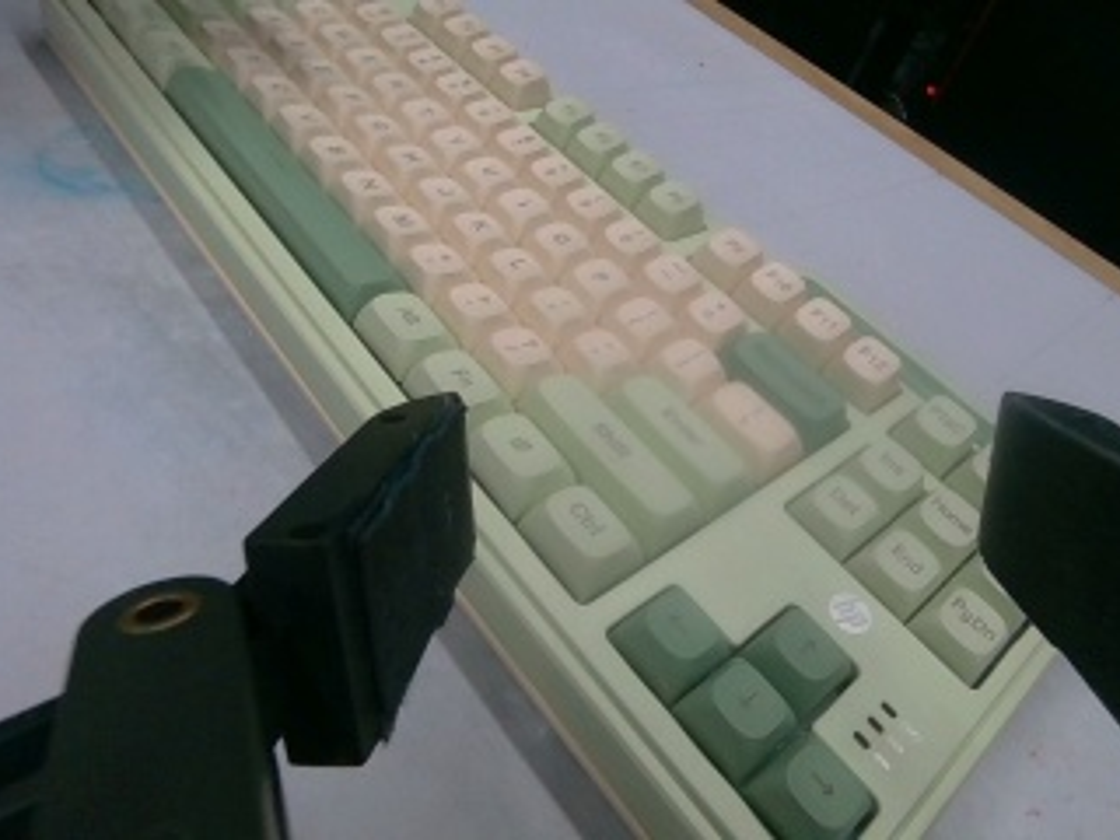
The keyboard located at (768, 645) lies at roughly 152 millimeters from the camera.
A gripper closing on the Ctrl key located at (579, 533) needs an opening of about 23 millimeters.
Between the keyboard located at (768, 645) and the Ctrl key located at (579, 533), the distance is 44 millimeters.
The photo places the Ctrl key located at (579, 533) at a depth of 157 millimeters.
